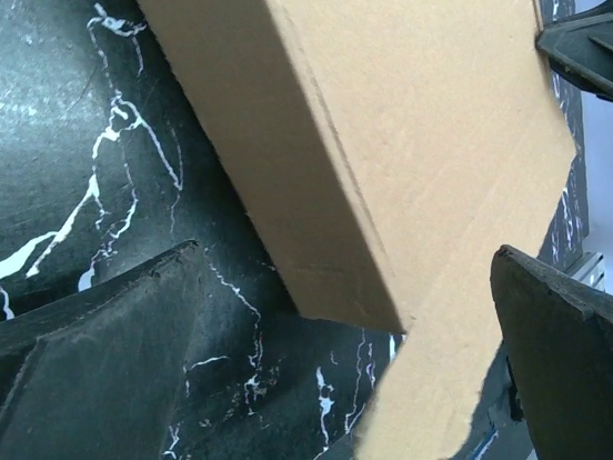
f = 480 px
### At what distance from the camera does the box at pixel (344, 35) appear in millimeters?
167 mm

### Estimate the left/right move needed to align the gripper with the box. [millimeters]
1 mm to the left

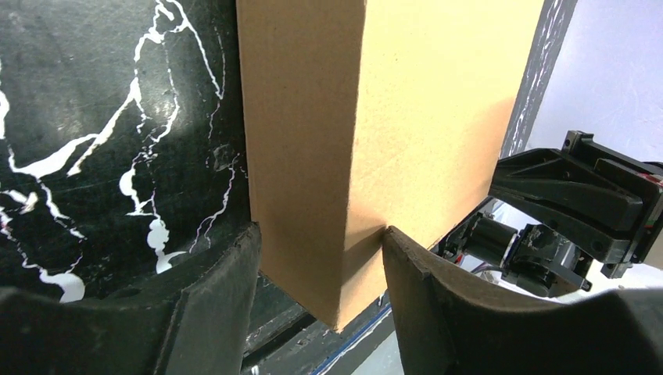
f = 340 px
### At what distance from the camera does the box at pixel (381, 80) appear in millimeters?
105 mm

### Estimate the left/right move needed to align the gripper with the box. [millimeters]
20 mm to the right

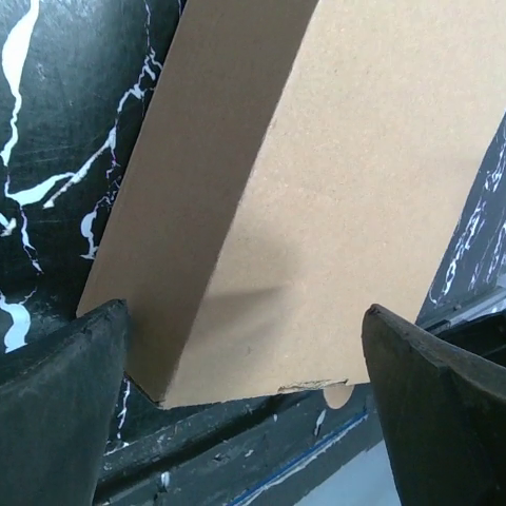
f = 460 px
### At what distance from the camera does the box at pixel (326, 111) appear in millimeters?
143 mm

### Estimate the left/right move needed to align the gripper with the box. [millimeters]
26 mm to the right

